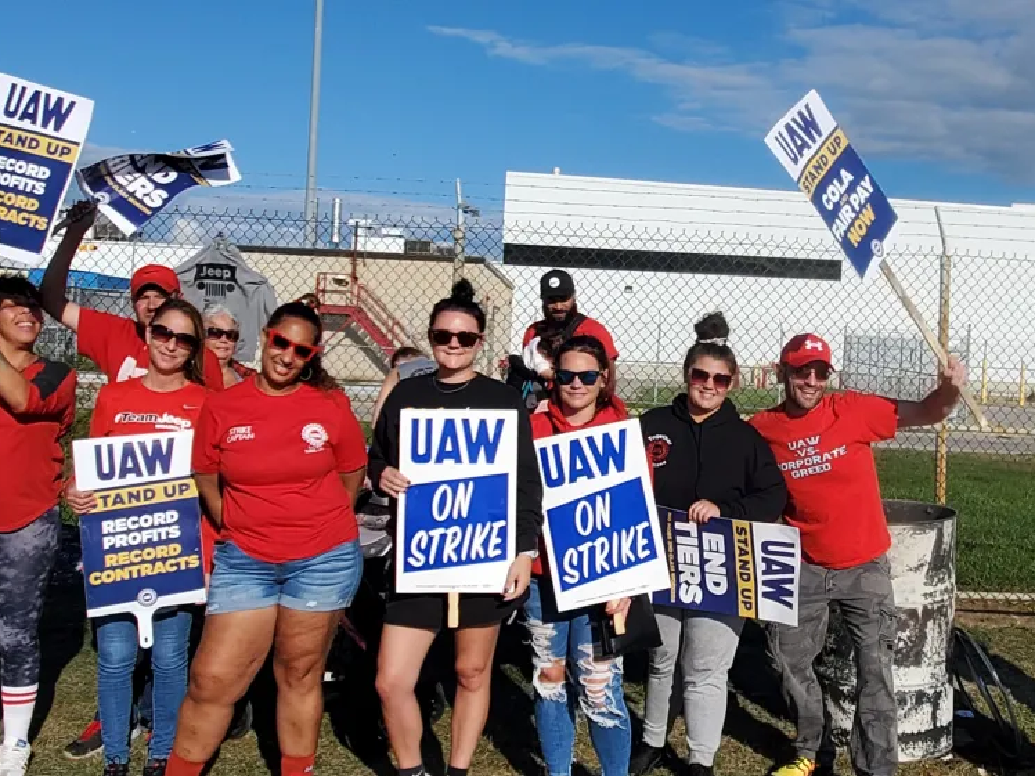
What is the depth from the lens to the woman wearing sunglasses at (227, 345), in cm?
504.3
